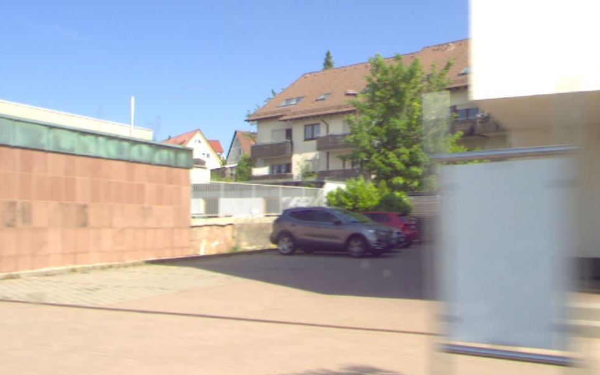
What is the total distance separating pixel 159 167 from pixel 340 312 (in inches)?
439

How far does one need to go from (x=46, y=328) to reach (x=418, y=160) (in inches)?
981

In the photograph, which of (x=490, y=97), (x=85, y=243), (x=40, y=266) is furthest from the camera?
(x=85, y=243)

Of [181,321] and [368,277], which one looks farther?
[368,277]

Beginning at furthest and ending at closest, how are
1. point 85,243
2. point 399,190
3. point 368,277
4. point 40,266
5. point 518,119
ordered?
point 399,190, point 85,243, point 40,266, point 368,277, point 518,119

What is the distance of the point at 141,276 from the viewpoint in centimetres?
1391

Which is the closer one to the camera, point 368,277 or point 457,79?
point 368,277

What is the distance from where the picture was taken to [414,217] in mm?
28116

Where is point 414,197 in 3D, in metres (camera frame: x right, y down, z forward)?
(5.36, 0.45, 28.21)

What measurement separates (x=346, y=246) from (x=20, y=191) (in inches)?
378

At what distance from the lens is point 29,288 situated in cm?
1176

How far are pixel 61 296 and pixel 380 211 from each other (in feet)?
60.1

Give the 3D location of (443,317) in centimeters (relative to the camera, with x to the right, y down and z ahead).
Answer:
(197, 170, 824)

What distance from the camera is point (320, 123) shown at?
159 feet

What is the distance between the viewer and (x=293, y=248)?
20.7 m

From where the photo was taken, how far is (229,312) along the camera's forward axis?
8.79m

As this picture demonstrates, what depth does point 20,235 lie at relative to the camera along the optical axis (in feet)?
47.6

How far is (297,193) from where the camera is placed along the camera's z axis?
29198mm

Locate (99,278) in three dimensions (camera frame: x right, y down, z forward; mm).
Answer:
(-4322, 1900, 13631)

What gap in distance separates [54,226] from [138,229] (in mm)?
2819

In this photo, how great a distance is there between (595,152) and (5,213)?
12.2m

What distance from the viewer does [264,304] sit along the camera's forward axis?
9.56 metres

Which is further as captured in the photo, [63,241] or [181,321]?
[63,241]
